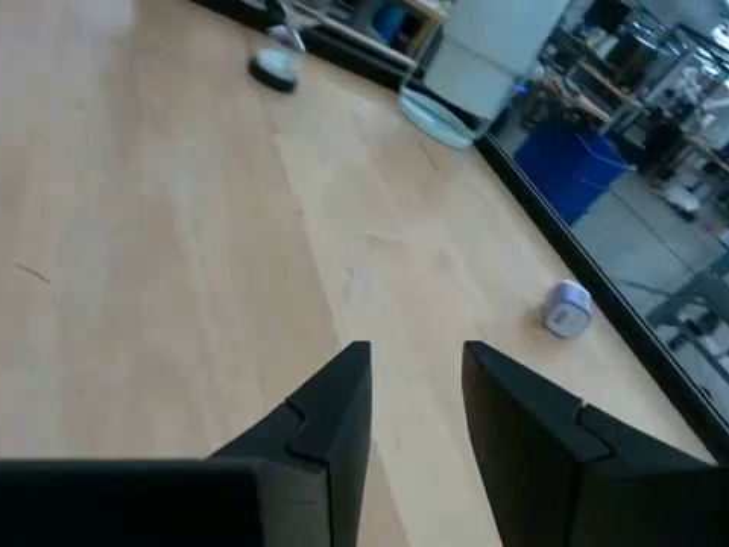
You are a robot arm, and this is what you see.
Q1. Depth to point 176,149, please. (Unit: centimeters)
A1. 29.3 centimeters.

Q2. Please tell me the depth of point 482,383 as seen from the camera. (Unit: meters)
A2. 0.090 meters.

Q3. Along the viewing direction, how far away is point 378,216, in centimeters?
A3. 36.2 centimeters.

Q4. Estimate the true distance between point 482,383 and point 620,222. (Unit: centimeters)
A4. 465.5 centimeters.

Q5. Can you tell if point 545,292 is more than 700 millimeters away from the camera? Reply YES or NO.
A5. NO.

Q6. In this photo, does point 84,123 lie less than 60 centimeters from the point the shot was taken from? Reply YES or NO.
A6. YES.

